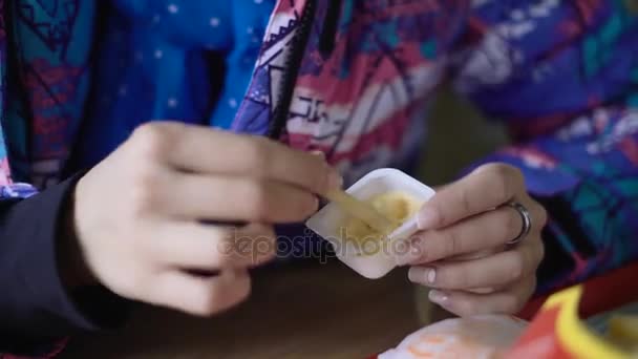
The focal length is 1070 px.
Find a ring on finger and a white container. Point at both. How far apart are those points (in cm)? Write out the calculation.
Ring on finger: at (524, 219), depth ≈ 49.1 cm
White container: at (371, 250), depth ≈ 45.1 cm
Difference in the image plane ≈ 7.3 cm
Depth difference = 49.1 - 45.1 = 4.0 cm
Distance = √(difference in the image plane² + depth difference²) = √(7.3² + 4.0²) = 8.3 cm
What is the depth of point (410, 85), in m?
0.562
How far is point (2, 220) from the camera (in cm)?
45.1
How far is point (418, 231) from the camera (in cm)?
45.5
